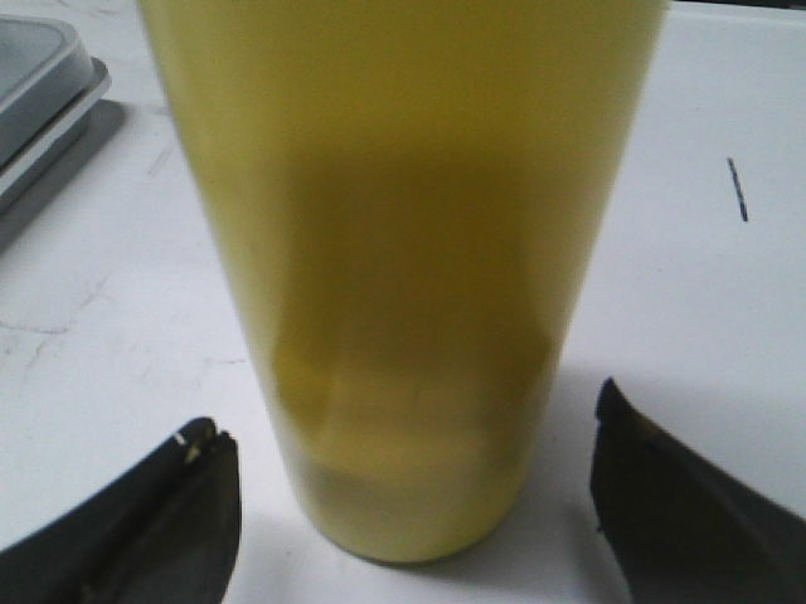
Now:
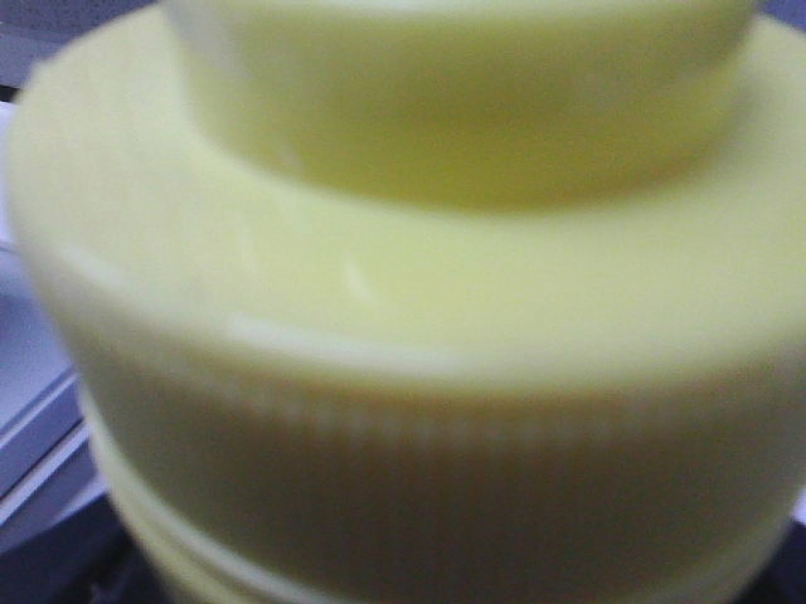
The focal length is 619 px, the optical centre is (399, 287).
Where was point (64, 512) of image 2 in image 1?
[57, 204]
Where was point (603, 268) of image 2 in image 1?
out of view
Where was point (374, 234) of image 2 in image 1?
out of view
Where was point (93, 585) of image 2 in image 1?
on the gripper
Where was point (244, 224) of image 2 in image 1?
out of view
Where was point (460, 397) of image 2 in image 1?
out of view
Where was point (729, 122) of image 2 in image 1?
out of view
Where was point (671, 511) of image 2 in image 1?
on the gripper
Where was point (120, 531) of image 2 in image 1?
on the gripper
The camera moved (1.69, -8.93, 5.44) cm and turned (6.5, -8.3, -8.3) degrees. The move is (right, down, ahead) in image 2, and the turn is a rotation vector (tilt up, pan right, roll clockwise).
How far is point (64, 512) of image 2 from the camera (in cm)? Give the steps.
Match in image 1: (57, 204)
Lens distortion: small
Without the rotation = (57, 204) rotated by (-6.5, 8.3, 8.3) degrees = (178, 239)
Parallax in y = 239 - 512 = -273 px
Pixels from centre = 239 - 287 = -48 px
Depth = (focal length × move down - pixels from centre × move ahead) / parallax = (619 × (-8.93) - (-48) × 5.44) / (-273) = (-5527.67 - (-261.12)) / (-273) = -5266.55 / (-273) = 19.3 cm
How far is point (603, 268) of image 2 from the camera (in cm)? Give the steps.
Match in image 1: out of view, so can't triangulate
Depth ≈ 15.6 cm
